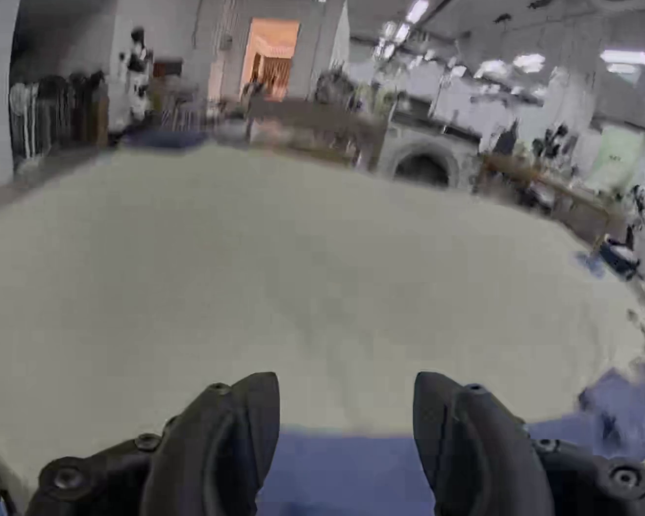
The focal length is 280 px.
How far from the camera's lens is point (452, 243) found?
2.078 feet

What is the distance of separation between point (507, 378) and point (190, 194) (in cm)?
69.2

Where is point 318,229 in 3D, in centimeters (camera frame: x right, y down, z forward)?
(-0.9, -5.7, 56.0)

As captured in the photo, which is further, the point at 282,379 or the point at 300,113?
the point at 300,113

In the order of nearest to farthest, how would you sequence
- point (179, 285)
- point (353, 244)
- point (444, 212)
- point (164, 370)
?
1. point (164, 370)
2. point (179, 285)
3. point (353, 244)
4. point (444, 212)

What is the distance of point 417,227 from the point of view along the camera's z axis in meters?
0.68

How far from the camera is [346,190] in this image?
2.651 feet

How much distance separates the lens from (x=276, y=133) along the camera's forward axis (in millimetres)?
2046

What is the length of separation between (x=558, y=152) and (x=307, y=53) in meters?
5.31

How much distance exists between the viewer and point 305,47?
4.95 meters

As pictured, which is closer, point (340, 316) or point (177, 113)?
point (340, 316)

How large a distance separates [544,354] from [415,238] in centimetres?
37.1

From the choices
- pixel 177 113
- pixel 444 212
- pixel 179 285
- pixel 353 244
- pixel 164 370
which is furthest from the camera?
pixel 177 113

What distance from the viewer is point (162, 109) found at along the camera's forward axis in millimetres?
3605

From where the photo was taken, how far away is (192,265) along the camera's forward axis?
0.39m

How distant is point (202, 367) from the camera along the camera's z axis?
0.27 metres

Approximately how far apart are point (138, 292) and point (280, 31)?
22.044ft

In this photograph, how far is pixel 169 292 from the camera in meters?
0.34

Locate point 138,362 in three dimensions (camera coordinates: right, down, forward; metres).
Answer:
(-0.201, 0.113, 0.250)

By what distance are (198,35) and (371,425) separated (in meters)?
6.75

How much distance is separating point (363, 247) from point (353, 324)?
207 mm

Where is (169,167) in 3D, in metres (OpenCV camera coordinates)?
(-0.444, -0.255, 0.704)

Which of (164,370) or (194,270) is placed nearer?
(164,370)
